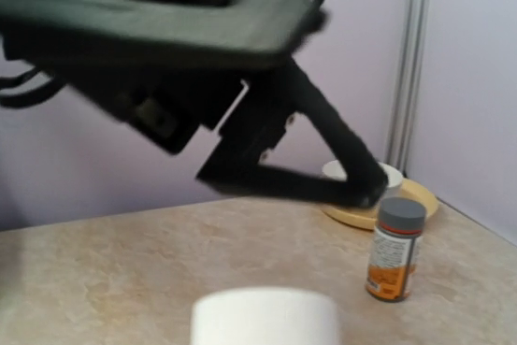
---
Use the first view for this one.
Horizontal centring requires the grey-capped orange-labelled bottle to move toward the left.
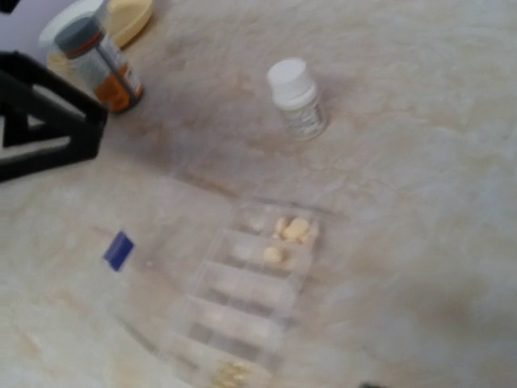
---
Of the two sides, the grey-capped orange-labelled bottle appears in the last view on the left.
